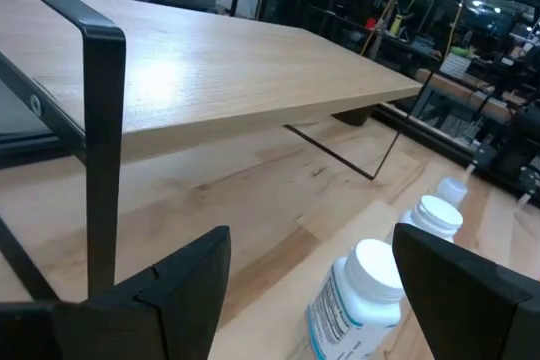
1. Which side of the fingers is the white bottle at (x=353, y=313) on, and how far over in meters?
Right: 0.03 meters
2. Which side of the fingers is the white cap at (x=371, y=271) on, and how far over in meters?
Right: 0.04 meters
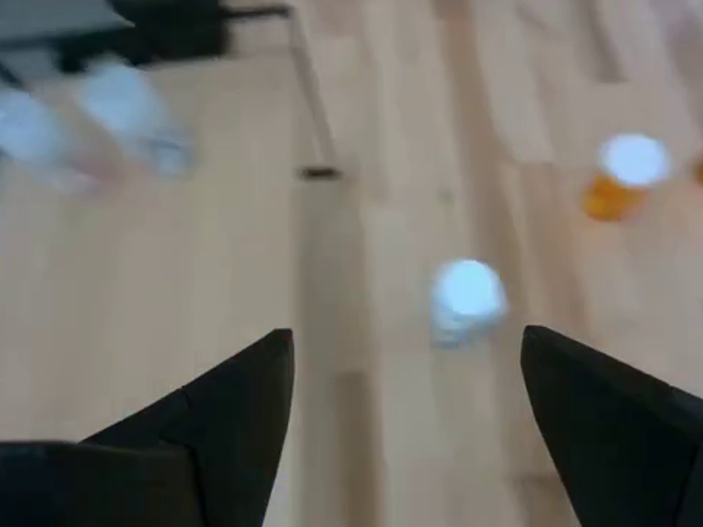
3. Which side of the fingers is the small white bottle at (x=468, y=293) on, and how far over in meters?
Right: 0.06 meters
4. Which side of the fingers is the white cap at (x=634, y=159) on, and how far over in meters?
Right: 0.19 meters
